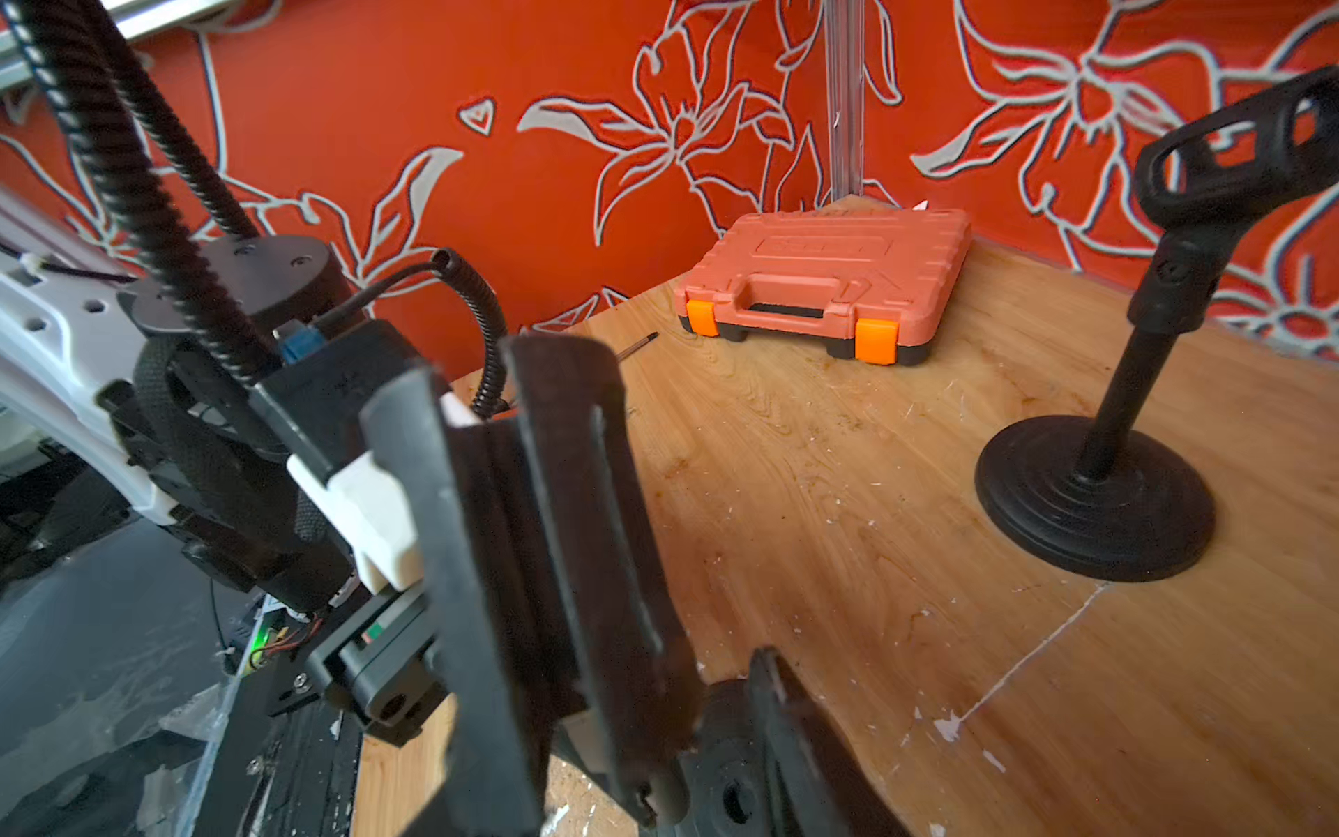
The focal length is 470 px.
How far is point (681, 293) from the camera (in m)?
0.538
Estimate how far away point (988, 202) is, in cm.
54.8
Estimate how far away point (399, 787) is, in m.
0.300
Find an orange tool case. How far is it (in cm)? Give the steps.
Location: (848, 280)
Endpoints: (679, 282), (952, 288)
Span in the image = sqrt((952 - 679)^2 + (288 - 282)^2) = 273 px
Physical span: about 27.2 cm
Distance = focal length * physical span / span in the image = 470 * 27.2 / 273 = 46.8 cm
